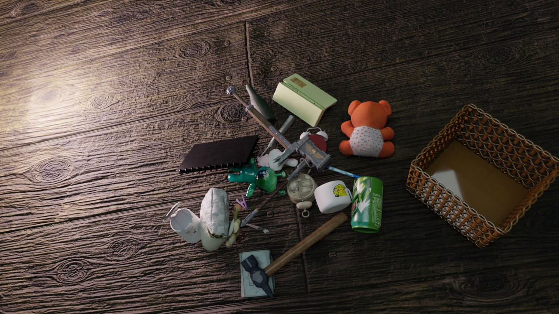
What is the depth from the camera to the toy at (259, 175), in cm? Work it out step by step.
Edges: (230, 168), (276, 188)
Real span across the line of sight ≈ 15.4 cm
Span in the image = √((276 - 230)² + (188 - 168)²) = 50 px
Focal length ≈ 400 px
Depth = focal length × real span / span in the image = 400 × 15.4 / 50 = 123.2 cm
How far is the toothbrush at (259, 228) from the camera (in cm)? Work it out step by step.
Edges: (247, 224), (269, 233)
Real span across the line of sight ≈ 6.7 cm
Span in the image = √((269 - 247)² + (233 - 224)²) = 24 px
Depth = focal length × real span / span in the image = 400 × 6.7 / 24 = 111.7 cm
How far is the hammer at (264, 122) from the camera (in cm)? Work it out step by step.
Edges: (226, 91), (289, 152)
Real span across the line of sight ≈ 27.7 cm
Span in the image = √((289 - 226)² + (152 - 91)²) = 88 px
Depth = focal length × real span / span in the image = 400 × 27.7 / 88 = 125.9 cm
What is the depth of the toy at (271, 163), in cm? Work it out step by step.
Edges: (263, 155), (296, 166)
Real span across the line of sight ≈ 10.9 cm
Span in the image = √((296 - 263)² + (166 - 155)²) = 35 px
Depth = focal length × real span / span in the image = 400 × 10.9 / 35 = 124.6 cm
